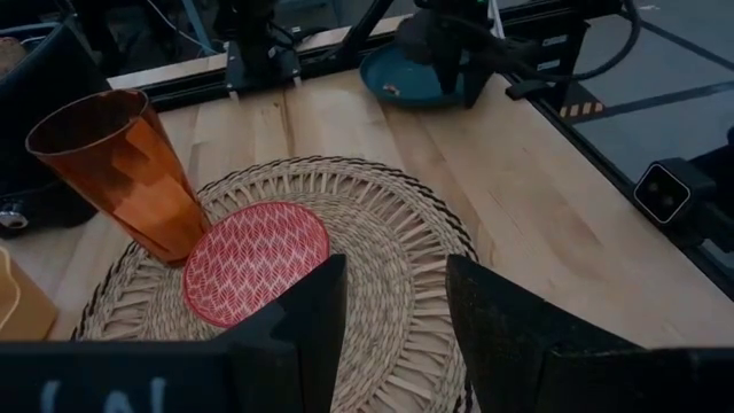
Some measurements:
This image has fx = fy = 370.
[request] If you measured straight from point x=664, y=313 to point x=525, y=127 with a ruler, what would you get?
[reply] Approximately 10.3 inches.
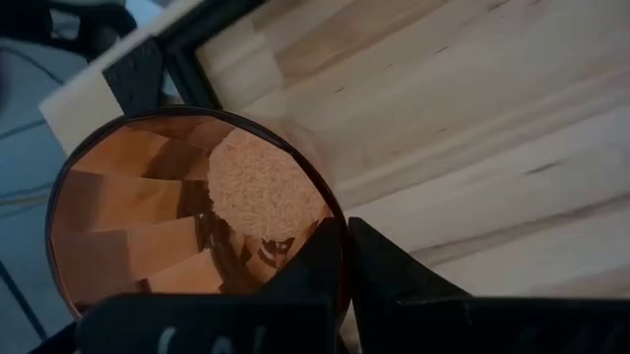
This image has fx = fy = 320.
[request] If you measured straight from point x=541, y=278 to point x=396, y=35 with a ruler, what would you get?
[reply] Approximately 8.5 inches.
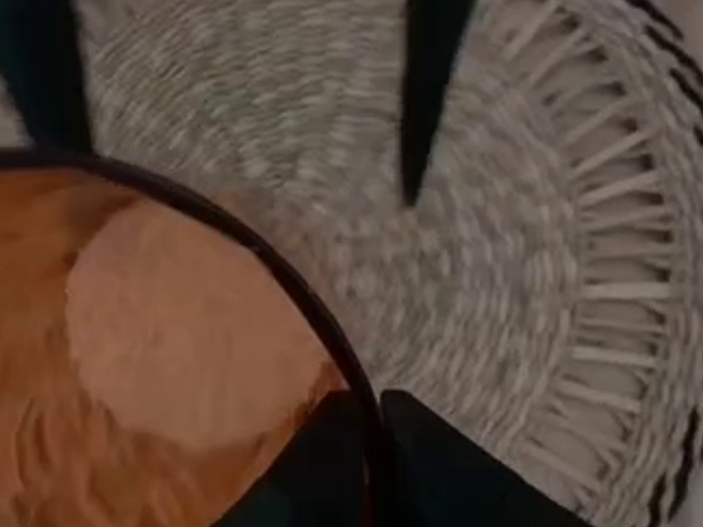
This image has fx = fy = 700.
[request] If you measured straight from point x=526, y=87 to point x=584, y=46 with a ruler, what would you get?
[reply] Approximately 1.2 inches.
